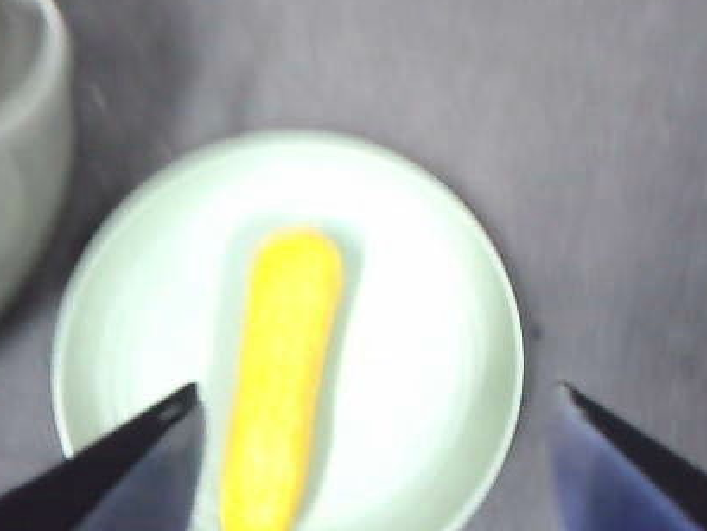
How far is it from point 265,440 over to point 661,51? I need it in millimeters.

roughly 290 mm

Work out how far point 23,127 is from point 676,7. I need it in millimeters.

roughly 340 mm

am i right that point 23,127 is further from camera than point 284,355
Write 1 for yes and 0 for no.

0

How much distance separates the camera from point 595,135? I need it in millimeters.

roughly 397 mm

